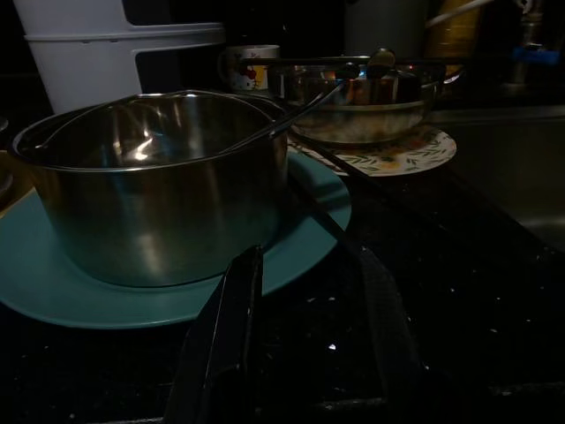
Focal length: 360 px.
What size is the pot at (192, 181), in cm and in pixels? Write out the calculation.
True span: about 12.1 cm
Opposite edges: (49, 217), (286, 158)
Span in pixels = sqrt((286 - 49)^2 + (217 - 158)^2) = 244 px
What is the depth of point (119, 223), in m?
0.162
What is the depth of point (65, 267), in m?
0.184
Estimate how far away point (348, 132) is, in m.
0.331
